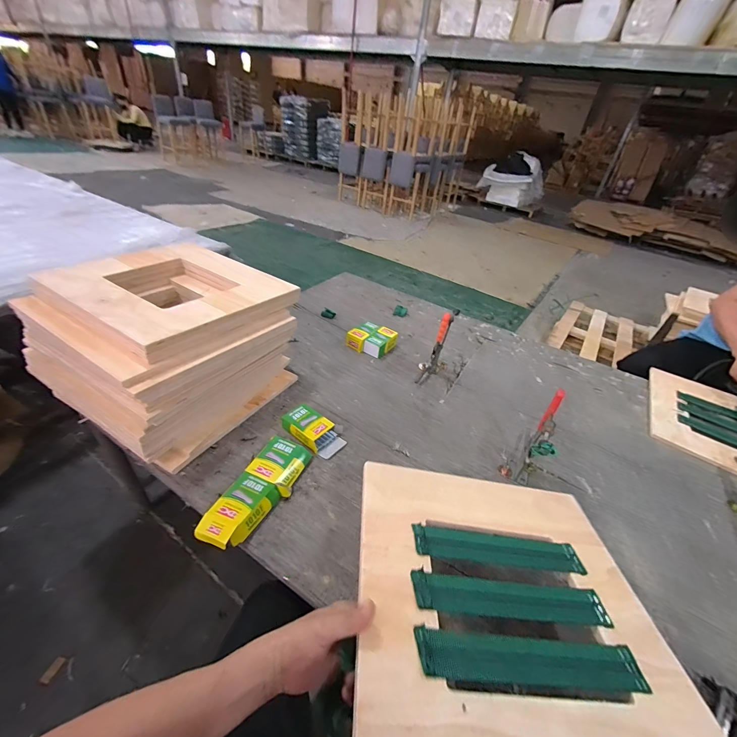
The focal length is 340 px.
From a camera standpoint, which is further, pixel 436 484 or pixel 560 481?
pixel 560 481

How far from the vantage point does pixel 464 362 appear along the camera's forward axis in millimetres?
1193

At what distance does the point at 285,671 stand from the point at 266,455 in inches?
16.63

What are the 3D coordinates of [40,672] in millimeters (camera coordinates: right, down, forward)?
(-791, 732, 824)

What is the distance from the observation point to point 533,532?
0.574 metres

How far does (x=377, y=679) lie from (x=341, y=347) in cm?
90.8

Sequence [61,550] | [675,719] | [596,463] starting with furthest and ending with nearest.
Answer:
[61,550] > [596,463] > [675,719]

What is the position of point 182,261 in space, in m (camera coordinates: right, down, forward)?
(-0.513, -0.296, 0.942)

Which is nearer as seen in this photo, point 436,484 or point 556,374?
point 436,484

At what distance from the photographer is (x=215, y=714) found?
34.8 centimetres

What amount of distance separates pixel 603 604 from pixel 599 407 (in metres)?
0.729

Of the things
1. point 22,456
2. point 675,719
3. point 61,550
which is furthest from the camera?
point 22,456

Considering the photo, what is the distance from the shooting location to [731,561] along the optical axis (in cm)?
71.0

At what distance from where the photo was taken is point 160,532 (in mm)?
1127

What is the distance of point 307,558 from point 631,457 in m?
0.889

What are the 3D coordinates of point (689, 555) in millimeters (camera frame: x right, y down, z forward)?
(663, 387, 706)

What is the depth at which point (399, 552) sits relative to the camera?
0.487 meters

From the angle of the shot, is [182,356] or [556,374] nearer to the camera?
[182,356]

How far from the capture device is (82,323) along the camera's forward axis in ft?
2.189

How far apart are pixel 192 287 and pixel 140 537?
83.0 cm

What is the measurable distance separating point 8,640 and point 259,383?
2.965 ft

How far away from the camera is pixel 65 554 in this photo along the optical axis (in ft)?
3.468

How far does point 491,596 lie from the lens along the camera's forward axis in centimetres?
45.3
